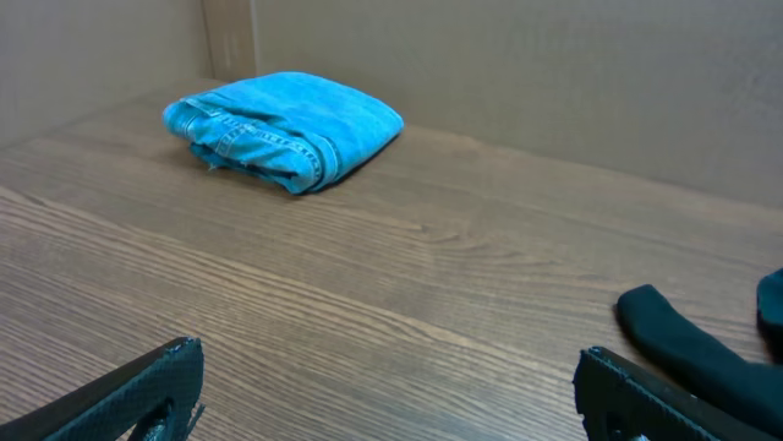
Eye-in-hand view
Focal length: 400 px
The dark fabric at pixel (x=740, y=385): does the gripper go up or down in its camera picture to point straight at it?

down

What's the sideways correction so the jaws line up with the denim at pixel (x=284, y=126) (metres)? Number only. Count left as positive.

0.118

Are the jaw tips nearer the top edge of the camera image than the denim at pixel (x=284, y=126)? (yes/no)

No.

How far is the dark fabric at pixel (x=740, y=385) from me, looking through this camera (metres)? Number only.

0.271

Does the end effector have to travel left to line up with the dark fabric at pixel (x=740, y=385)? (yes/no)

No.

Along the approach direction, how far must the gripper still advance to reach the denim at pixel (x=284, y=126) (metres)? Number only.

0.358

